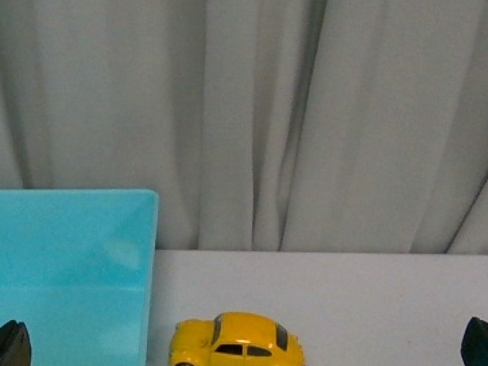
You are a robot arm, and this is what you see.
On the wrist camera, does the arm need to shift up or down to be pointed dead at the yellow beetle toy located at (x=236, y=349)? Down.
How far forward of the tool tip is the yellow beetle toy located at (x=236, y=349), along the tool axis, in meters? 0.214 meters.
